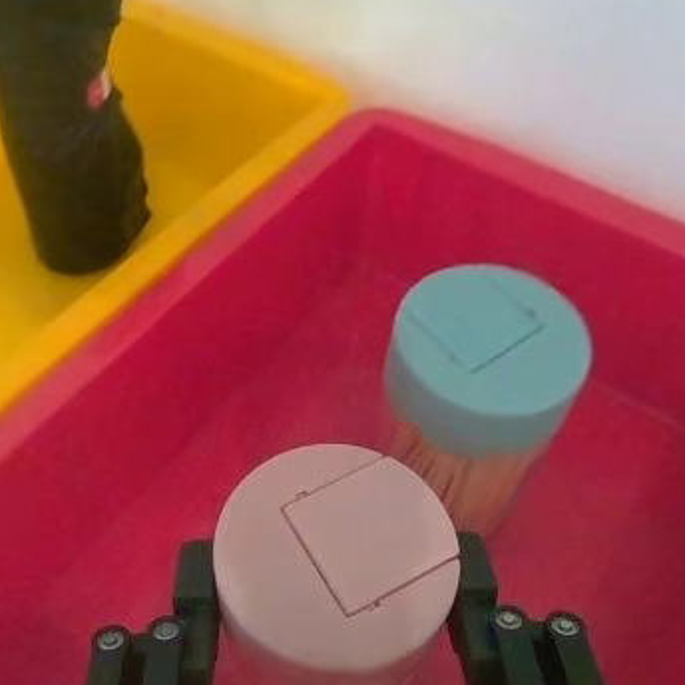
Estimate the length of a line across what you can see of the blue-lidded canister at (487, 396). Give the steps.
Physical size ≈ 4.7 cm
Edge pixels: (392, 339), (554, 436)
Apparent size = √((554 - 392)² + (436 - 339)²) = 189 px
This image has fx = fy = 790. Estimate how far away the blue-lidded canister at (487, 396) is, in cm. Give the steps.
Depth = focal length · physical size / apparent size = 790 · 4.7 / 189 = 19.6 cm
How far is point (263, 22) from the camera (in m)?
0.312
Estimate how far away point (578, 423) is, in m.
0.280
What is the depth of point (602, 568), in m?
0.248
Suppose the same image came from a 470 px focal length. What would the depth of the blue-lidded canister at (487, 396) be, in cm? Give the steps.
Depth = focal length · physical size / apparent size = 470 · 4.7 / 189 = 11.7 cm
